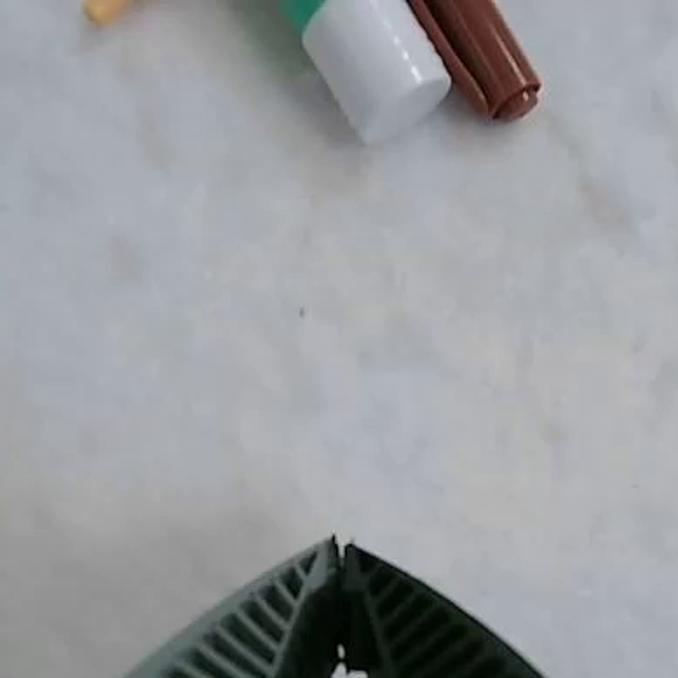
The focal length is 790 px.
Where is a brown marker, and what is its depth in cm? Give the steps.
Pixel: (490, 68)
Endpoints: (446, 69), (511, 31)
Size in the image = √((511 - 446)² + (69 - 31)²) = 75 px
Physical size ≈ 1.3 cm
Depth = focal length × physical size / size in the image = 790 × 1.3 / 75 = 13.7 cm
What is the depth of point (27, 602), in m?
0.140
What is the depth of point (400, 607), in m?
0.107
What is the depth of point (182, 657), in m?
0.098
